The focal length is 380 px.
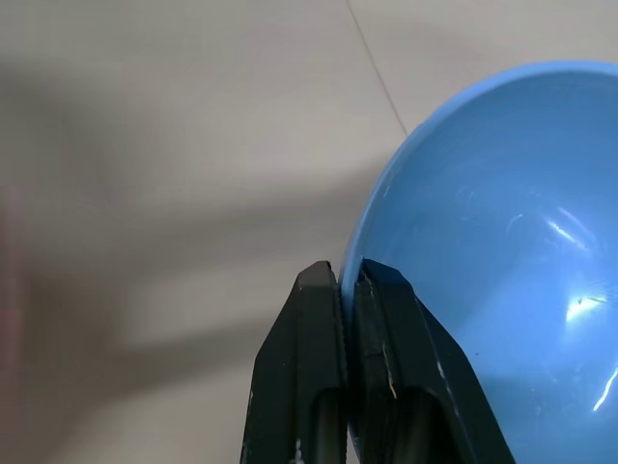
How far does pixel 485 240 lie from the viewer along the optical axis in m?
0.13

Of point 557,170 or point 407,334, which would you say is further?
point 557,170

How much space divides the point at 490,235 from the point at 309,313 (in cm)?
8.5

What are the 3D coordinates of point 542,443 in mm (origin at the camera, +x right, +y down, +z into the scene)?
(82, 73, 130)

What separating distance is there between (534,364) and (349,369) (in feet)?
0.32

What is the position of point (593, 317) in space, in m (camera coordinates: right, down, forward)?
(0.104, 0.031, 0.135)

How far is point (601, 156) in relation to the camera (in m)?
0.12

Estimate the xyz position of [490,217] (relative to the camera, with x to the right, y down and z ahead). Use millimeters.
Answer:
(61, -4, 126)

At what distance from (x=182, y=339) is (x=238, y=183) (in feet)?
0.22

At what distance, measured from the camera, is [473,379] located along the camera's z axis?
0.06 meters

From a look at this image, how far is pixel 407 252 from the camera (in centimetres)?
12.0

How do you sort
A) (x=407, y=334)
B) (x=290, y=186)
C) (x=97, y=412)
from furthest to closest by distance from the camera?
(x=290, y=186) > (x=97, y=412) > (x=407, y=334)

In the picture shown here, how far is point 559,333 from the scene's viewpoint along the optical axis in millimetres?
135

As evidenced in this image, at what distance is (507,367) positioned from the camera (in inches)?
5.22

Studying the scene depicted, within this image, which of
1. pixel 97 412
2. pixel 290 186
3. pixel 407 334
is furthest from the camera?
pixel 290 186

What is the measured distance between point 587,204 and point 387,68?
0.14m

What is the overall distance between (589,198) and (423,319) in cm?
10.0

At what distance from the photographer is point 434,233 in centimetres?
12.1

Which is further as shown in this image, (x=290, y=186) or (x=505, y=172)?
(x=290, y=186)

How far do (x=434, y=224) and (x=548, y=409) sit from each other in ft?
0.26

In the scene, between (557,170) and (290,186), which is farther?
(290,186)

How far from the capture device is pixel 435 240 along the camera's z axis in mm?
121

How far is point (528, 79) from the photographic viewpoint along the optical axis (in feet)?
0.28
